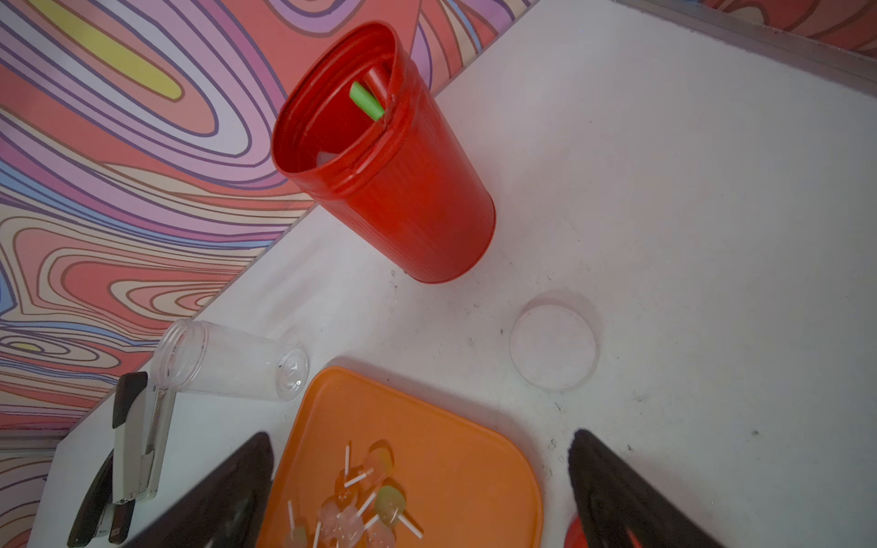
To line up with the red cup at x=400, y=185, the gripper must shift left.
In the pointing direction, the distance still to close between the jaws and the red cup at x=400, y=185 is thirteen centimetres.
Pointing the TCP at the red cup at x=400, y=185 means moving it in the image up.
